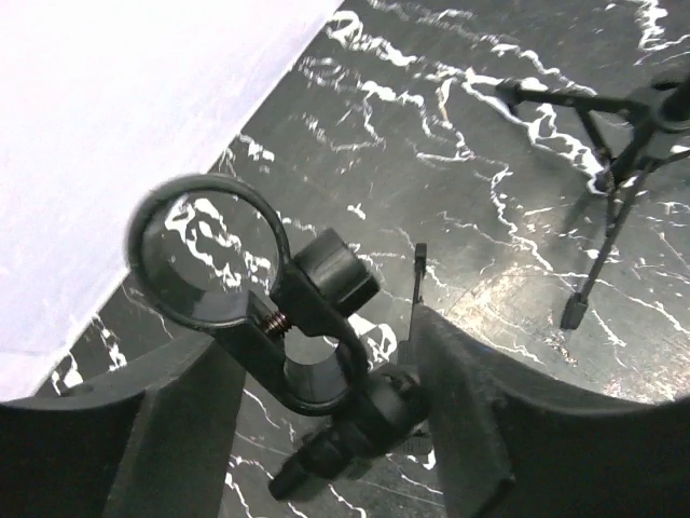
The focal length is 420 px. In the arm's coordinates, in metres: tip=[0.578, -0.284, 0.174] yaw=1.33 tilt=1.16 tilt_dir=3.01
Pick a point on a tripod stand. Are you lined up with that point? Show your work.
Tripod stand: at (658, 108)
Going straight down, the gripper lands at: (331, 314)
Gap right in the image: about 0.147 m
Gap up in the image: about 0.106 m
Image right, in the arm's axes = (cos(yaw), sin(yaw)) = (cos(1.33), sin(1.33)) = (0.238, 0.971)
Image up, in the arm's axes = (-sin(yaw), cos(yaw)) = (-0.971, 0.238)
Move = gap right * image right + gap up * image up = 0.147 * (0.238, 0.971) + 0.106 * (-0.971, 0.238) = (-0.068, 0.168) m
Goal = tip + move = (0.578, -0.284) + (-0.068, 0.168) = (0.510, -0.116) m
Distance to move = sqrt((-0.068)^2 + 0.168^2) = 0.181 m
Lined up (within 0.02 m)? 0.181 >= 0.02, so no
